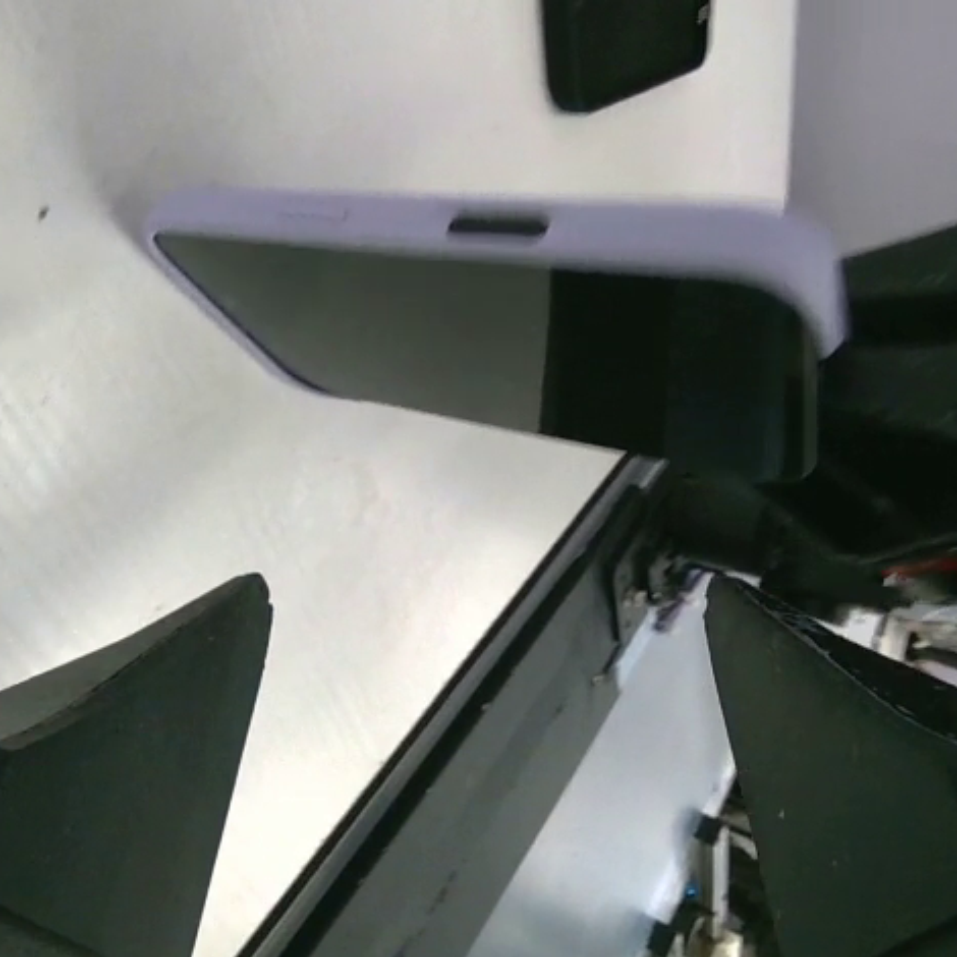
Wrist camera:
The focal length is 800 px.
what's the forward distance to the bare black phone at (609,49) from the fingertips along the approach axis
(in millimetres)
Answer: 271 millimetres.
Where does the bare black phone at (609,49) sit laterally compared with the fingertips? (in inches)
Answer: 1.9 inches to the right.
